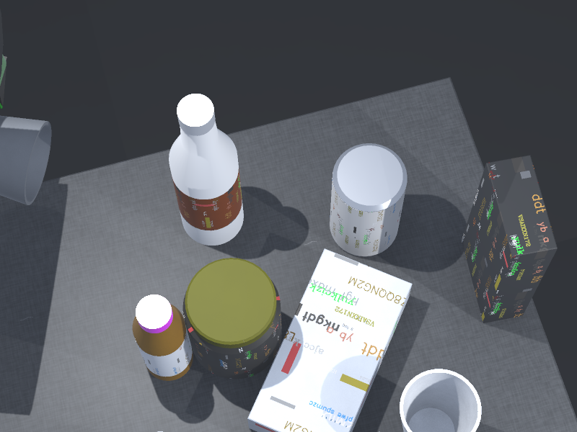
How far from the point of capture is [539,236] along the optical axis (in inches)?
42.23

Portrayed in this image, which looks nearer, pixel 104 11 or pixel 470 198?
pixel 470 198

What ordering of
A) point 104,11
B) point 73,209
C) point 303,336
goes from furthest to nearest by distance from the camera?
point 104,11, point 73,209, point 303,336

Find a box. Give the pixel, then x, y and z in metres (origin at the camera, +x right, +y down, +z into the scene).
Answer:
[508,238], at (0.179, 0.018, 1.072)

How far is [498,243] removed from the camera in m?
1.107

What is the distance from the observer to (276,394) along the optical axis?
1171mm

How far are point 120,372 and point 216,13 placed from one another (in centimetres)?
110.9

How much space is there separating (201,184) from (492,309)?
0.290m

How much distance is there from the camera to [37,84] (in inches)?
85.37

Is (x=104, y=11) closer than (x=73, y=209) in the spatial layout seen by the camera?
No

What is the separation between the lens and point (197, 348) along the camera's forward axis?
116.8cm

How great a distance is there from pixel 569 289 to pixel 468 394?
940mm

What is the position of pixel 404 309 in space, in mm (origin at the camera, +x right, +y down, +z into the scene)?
(110, 88, 1241)

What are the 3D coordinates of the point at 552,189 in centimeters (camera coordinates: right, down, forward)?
(41.8, -4.2, 209.1)

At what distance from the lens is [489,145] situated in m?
2.121

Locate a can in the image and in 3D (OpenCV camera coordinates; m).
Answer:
[367, 199], at (0.069, -0.015, 1.151)

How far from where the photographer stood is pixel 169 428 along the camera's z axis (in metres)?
1.201

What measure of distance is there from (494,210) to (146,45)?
3.941ft

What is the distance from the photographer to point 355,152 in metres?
1.168
